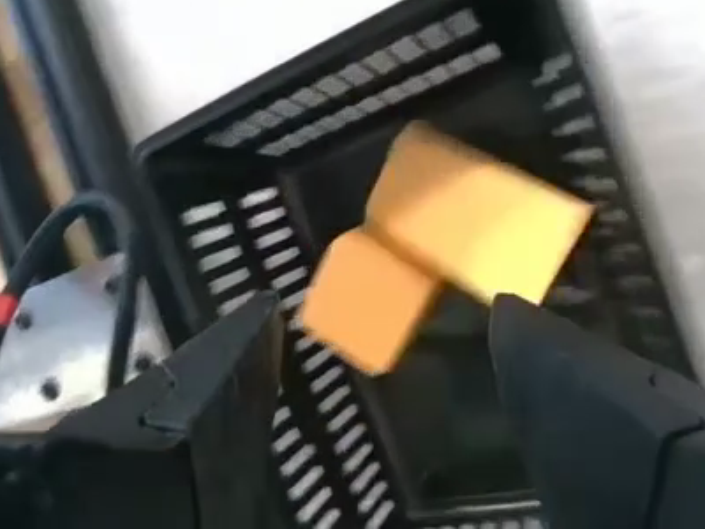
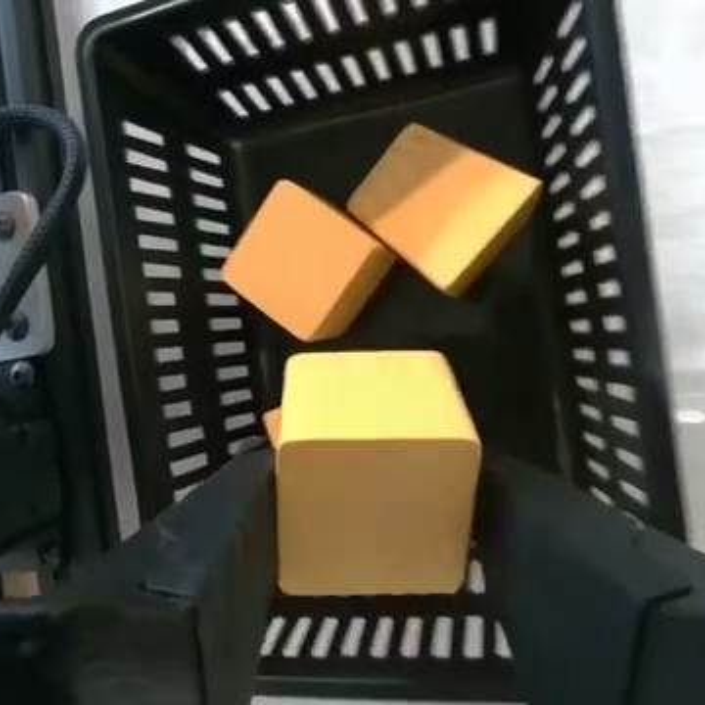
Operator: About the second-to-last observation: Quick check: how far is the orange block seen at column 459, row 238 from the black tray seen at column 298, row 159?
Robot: 6.7 cm
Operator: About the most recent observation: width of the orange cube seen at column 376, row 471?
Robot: 2.9 cm
